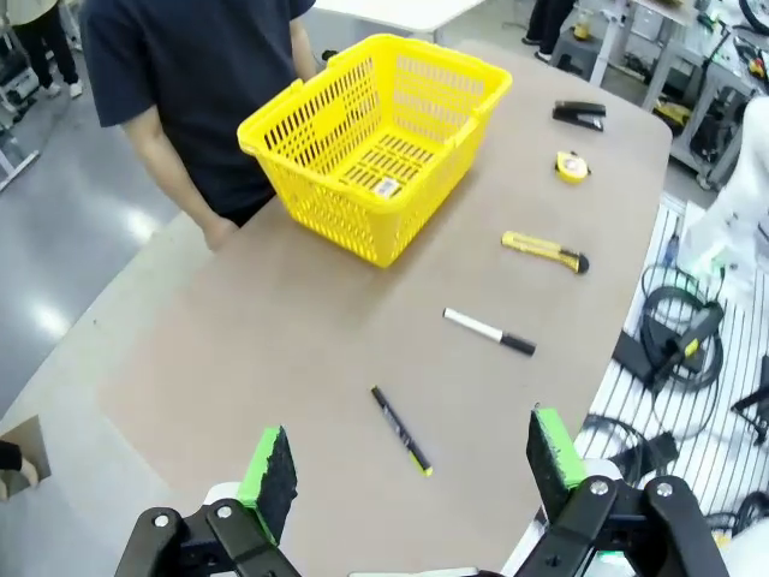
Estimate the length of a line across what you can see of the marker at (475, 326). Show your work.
Physical size ≈ 13.5 cm
Opposite edges: (444, 313), (534, 350)
Size in the image = √((534 - 444)² + (350 - 313)²) = 97 px
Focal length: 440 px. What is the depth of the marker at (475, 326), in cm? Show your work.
Depth = focal length · physical size / size in the image = 440 · 13.5 / 97 = 61.2 cm
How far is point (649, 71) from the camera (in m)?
2.44
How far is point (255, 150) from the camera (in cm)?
51.2
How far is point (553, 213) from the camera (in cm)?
69.6
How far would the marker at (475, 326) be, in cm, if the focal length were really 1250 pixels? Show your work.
Depth = focal length · physical size / size in the image = 1250 · 13.5 / 97 = 174.0 cm
